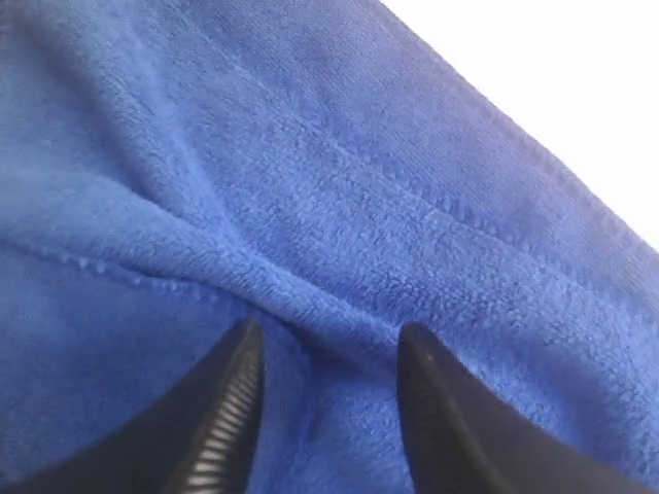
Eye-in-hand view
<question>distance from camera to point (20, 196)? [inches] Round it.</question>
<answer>5 inches</answer>
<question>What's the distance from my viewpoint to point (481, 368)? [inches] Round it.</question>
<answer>5 inches</answer>
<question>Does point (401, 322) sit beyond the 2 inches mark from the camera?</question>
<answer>Yes</answer>
